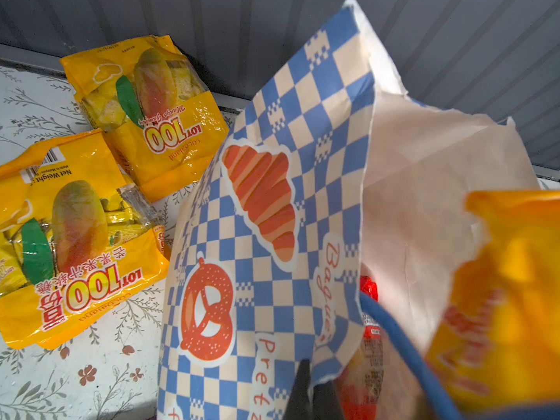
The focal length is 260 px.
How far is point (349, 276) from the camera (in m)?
0.085
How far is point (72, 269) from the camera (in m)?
0.243
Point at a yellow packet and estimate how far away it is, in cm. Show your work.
Position in the image: (54, 264)
Edges: (9, 162), (103, 313)
Span in pixels = √((103 - 9)² + (313 - 162)²) = 178 px
Physical span ≈ 16.1 cm
Depth = focal length · physical span / span in pixels = 260 · 16.1 / 178 = 23.5 cm
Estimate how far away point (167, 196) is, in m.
0.339
